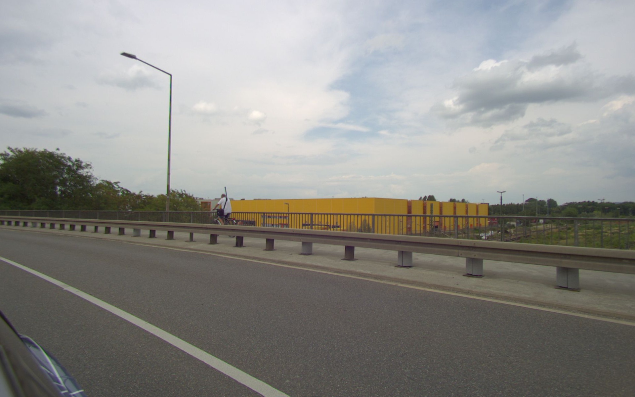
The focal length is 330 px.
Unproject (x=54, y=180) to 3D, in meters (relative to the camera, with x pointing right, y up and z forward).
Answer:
(-29.01, 1.85, 37.05)

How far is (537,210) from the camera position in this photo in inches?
296

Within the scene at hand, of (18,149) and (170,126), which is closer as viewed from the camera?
(170,126)

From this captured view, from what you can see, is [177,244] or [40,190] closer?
[177,244]

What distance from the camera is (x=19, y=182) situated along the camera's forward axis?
38158 mm

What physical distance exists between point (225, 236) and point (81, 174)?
38675 mm

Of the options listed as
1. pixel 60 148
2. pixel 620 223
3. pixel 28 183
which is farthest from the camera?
pixel 60 148

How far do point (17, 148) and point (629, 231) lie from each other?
5876cm

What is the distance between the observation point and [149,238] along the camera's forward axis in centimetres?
1172

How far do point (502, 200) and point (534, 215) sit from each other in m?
43.1

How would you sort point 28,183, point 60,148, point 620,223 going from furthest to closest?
point 60,148 → point 28,183 → point 620,223

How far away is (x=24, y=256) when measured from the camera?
8.29 metres

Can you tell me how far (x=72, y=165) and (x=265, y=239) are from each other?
140ft

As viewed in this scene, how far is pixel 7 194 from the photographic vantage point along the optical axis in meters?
33.9

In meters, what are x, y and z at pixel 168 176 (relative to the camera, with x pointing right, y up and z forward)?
(-7.87, 1.08, 18.04)

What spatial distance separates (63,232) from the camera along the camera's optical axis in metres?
15.1

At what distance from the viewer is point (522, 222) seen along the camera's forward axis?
25.4ft

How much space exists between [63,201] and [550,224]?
148 ft

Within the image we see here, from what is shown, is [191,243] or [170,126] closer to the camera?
[191,243]

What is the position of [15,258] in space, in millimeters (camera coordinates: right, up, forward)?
(-7111, -1434, 7902)

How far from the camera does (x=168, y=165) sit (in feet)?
59.3

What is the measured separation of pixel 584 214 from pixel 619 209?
562 mm

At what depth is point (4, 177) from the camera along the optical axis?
38326 millimetres
